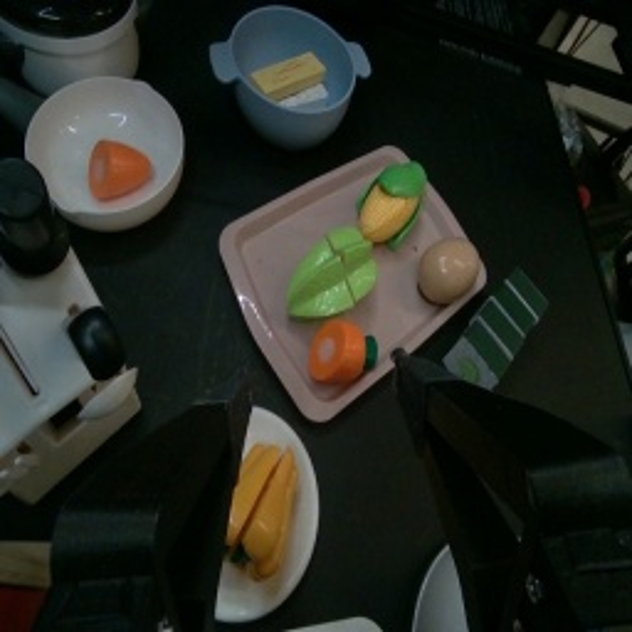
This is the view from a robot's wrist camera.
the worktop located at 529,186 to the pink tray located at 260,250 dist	35.9 cm
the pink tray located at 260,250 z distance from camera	37.8 cm
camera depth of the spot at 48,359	19.6 cm
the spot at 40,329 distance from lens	19.9 cm
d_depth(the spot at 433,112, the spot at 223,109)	7.3 cm
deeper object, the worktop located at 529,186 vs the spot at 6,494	The worktop located at 529,186
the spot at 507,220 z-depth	46.2 cm
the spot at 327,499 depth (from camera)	29.9 cm
